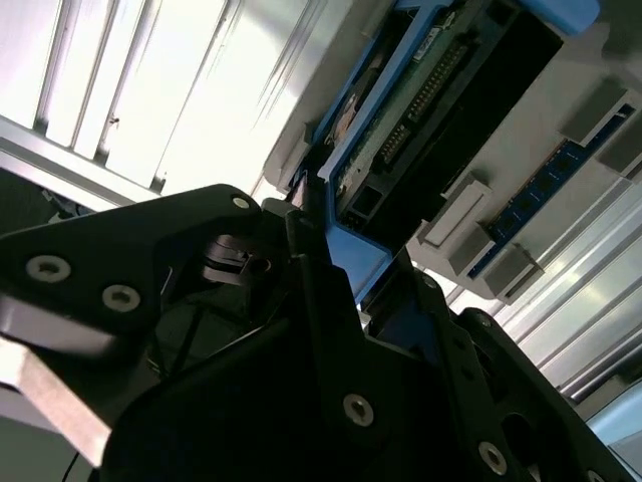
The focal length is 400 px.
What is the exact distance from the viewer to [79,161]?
0.265 metres

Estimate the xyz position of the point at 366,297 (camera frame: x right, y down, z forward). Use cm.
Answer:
(1.6, 2.1, 13.8)

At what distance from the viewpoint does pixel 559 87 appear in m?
0.236

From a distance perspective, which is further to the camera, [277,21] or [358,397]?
[277,21]

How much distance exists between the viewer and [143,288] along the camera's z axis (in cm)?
7.1

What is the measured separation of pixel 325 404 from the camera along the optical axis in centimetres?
6.4

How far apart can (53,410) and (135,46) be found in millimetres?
230

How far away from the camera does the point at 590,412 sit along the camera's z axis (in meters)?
0.342

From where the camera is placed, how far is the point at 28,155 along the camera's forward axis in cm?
26.3

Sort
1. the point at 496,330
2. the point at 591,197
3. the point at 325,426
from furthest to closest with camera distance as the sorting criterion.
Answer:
the point at 591,197 → the point at 496,330 → the point at 325,426

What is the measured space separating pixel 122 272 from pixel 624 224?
33.8 centimetres

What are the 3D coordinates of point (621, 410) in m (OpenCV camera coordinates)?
(0.250, 0.143, 0.326)

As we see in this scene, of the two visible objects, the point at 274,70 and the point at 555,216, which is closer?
the point at 274,70

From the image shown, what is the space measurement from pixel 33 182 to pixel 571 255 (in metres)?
0.396

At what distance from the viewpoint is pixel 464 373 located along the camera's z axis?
8.8 cm

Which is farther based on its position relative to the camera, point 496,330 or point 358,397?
point 496,330

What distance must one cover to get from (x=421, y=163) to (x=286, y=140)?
0.159 m

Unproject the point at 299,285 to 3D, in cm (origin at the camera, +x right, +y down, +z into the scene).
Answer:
(-0.5, 1.1, 9.1)

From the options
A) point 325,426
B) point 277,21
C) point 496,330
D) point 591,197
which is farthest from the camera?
point 591,197

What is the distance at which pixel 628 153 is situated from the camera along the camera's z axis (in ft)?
0.791

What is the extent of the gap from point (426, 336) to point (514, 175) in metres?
0.201

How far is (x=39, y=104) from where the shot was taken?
0.817 feet

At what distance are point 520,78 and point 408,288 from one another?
66mm
